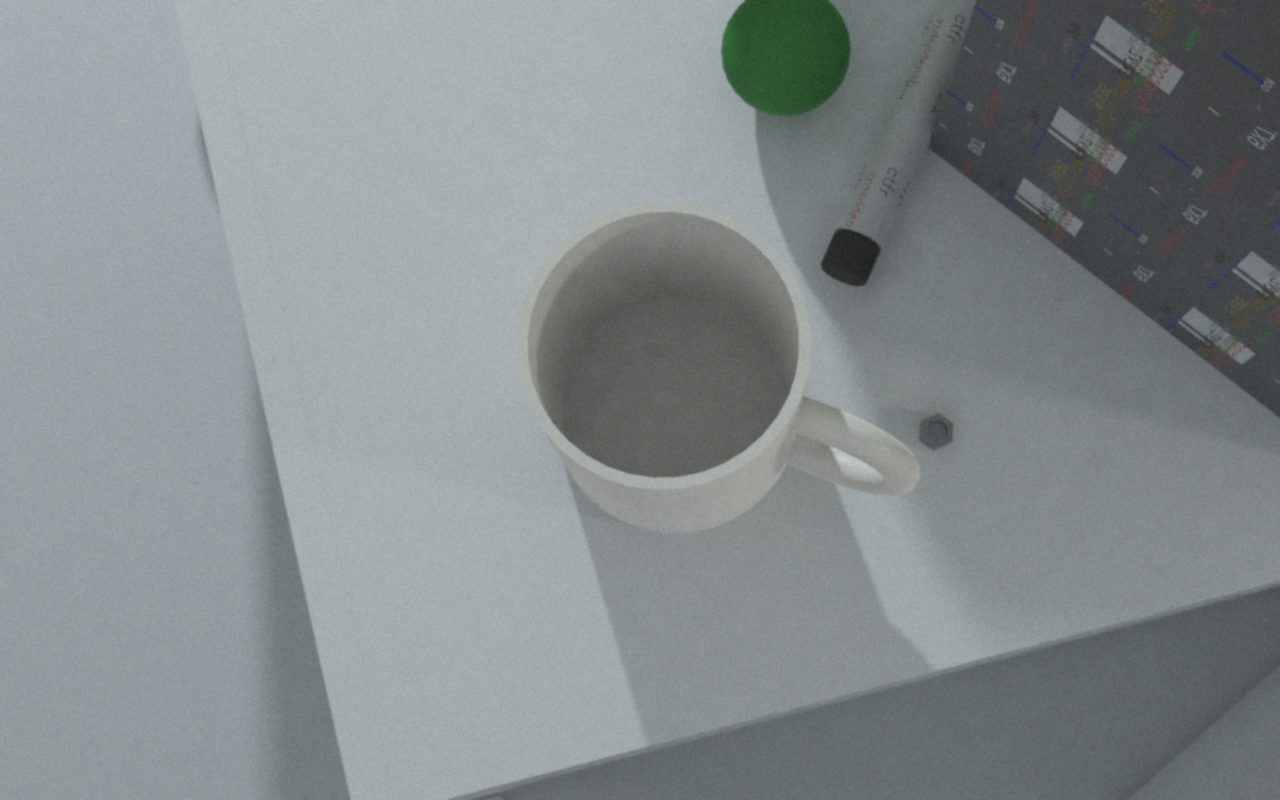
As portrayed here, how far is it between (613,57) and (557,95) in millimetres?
22

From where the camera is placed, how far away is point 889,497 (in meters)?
0.557

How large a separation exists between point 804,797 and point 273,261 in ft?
1.241

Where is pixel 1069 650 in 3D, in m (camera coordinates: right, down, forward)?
(0.194, 0.113, 0.827)

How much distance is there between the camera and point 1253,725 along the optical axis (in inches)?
29.37

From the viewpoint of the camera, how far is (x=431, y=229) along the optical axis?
0.580 meters

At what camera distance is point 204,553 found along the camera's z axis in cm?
85.6

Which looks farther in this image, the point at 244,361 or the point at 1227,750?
the point at 244,361

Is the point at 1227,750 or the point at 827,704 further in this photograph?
the point at 827,704

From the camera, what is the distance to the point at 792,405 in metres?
0.464

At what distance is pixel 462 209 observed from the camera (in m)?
0.581

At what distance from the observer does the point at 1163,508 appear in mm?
552

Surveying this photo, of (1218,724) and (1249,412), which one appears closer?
(1249,412)

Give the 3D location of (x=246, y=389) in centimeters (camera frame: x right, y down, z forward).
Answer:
(-18.7, -0.5, 87.0)

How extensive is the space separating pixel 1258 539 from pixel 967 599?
0.089 m

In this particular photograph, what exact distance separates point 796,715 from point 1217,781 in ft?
0.641

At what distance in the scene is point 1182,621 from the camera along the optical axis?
2.712 ft

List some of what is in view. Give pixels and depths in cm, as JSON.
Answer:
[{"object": "nut", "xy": [940, 421], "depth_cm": 55.6}]
